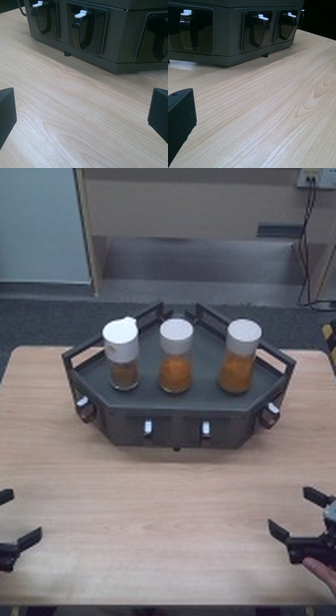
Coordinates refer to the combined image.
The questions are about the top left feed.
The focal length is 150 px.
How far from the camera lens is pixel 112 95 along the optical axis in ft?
0.90

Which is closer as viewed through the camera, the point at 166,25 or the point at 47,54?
the point at 166,25

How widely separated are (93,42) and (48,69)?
112 millimetres

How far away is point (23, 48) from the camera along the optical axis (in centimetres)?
39.9

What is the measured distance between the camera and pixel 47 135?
21.0cm

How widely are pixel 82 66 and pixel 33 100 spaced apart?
133 mm

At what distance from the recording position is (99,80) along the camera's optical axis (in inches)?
12.01

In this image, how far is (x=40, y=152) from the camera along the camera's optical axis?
0.626ft

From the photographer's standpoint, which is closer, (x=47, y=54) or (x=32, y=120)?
(x=32, y=120)

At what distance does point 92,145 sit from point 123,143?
0.04 m

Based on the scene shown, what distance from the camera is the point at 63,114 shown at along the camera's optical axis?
23.9 cm

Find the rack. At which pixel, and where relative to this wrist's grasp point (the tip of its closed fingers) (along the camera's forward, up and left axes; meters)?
[130, 31], offset (0.141, 0.091, -0.077)

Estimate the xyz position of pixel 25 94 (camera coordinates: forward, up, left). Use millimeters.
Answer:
(270, -19, 107)

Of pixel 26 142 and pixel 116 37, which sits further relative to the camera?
pixel 116 37

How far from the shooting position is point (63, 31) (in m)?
0.33

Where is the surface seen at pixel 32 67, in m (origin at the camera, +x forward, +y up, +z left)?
(0.334, 0.037, 0.116)

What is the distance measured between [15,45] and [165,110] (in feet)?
1.39

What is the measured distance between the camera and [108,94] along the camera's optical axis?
278 millimetres
